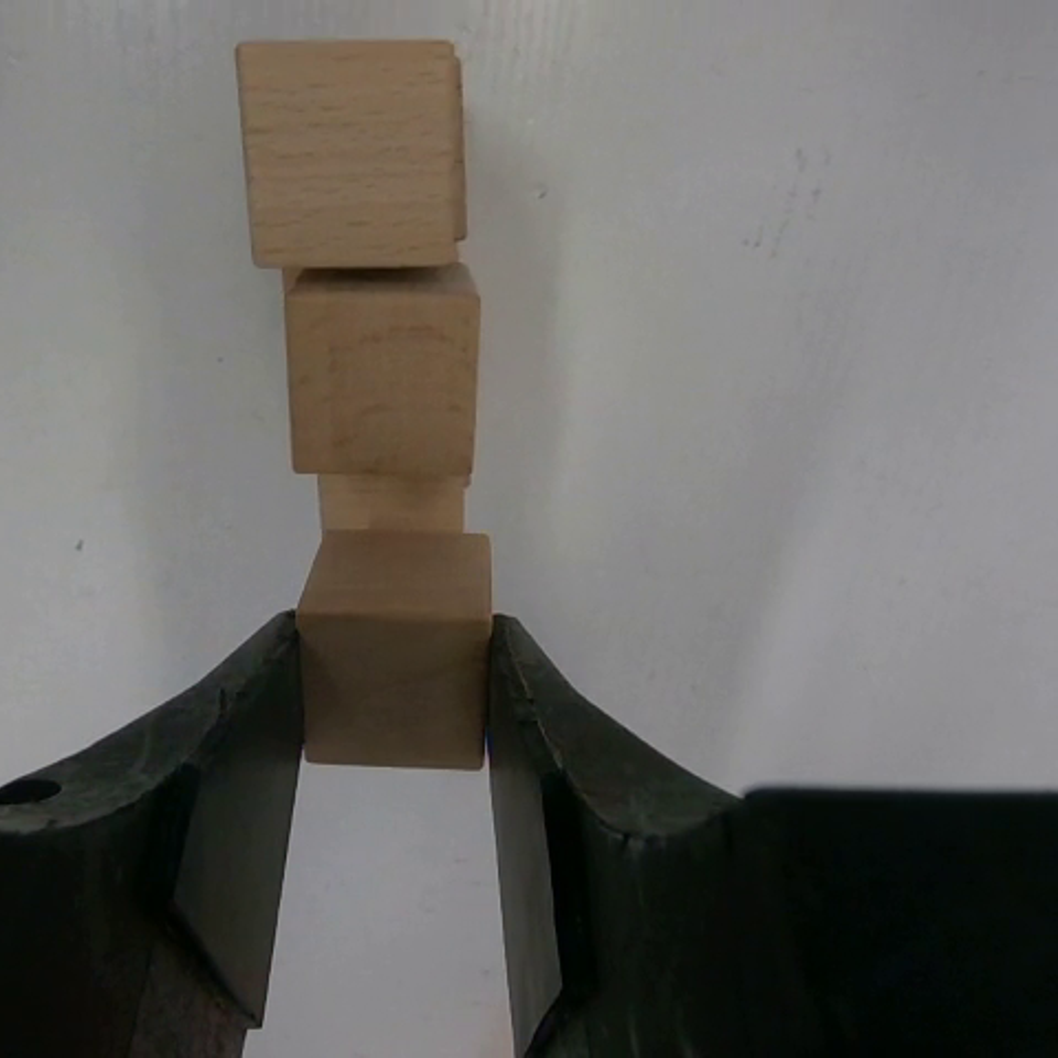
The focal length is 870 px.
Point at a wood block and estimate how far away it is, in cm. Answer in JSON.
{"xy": [353, 122], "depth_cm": 12.0}
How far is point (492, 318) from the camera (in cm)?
23.5
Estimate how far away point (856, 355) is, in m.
0.241
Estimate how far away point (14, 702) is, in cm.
28.8
